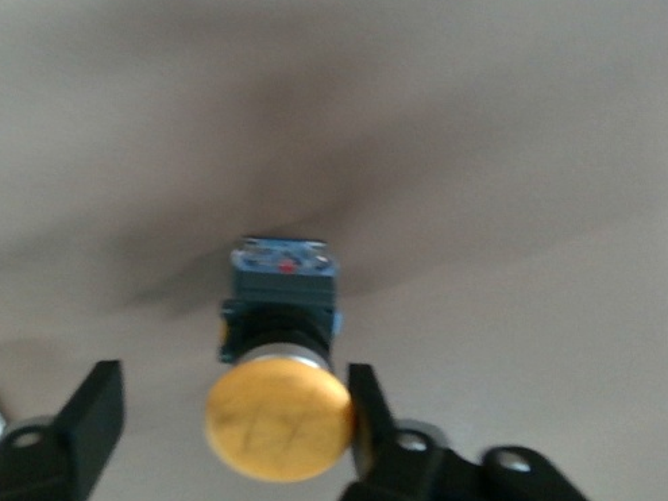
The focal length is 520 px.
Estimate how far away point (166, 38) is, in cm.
16.7
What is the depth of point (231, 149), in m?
0.182
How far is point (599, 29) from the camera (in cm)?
17.1
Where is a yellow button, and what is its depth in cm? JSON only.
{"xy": [280, 412], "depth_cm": 12.9}
